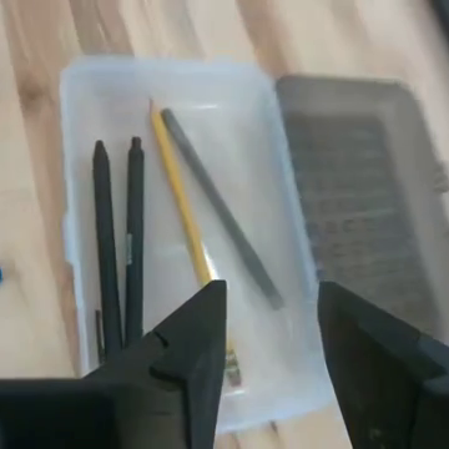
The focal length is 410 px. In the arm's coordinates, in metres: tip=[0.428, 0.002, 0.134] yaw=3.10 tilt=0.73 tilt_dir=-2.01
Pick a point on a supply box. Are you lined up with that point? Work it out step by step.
Supply box: at (95, 134)
Where the gripper would land if it went straight down: (171, 328)
Offset right in the picture ≈ -0.055 m
Offset up in the picture ≈ 0.119 m
Picture right, in the arm's axes = (cos(yaw), sin(yaw)) = (cos(3.10), sin(3.10)) = (-0.999, 0.042)
Picture up, in the arm's axes = (-sin(yaw), cos(yaw)) = (-0.042, -0.999)
Move = offset right × picture right + offset up × picture up = -0.055 × (-0.999, 0.042) + 0.119 × (-0.042, -0.999) = (0.050, -0.121) m
New position = tip + move = (0.428, 0.002) + (0.050, -0.121) = (0.478, -0.119) m
Length of the move = √(0.050² + (-0.121)²) = 0.131 m
Lined up (within 0.02 m)? 0.131 ≥ 0.02, so no
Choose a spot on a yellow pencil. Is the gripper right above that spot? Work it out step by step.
Yellow pencil: at (178, 198)
Where the gripper would land if it went straight down: (171, 328)
Offset right in the picture ≈ 0.000 m
Offset up in the picture ≈ 0.079 m
Picture right, in the arm's axes = (cos(yaw), sin(yaw)) = (cos(3.10), sin(3.10)) = (-0.999, 0.042)
Picture up, in the arm's axes = (-sin(yaw), cos(yaw)) = (-0.042, -0.999)
Move = offset right × picture right + offset up × picture up = 0.000 × (-0.999, 0.042) + 0.079 × (-0.042, -0.999) = (-0.003, -0.079) m
New position = tip + move = (0.428, 0.002) + (-0.003, -0.079) = (0.425, -0.077) m
Length of the move = √((-0.003)² + (-0.079)²) = 0.079 m
Lined up (within 0.02 m)? 0.079 ≥ 0.02, so no
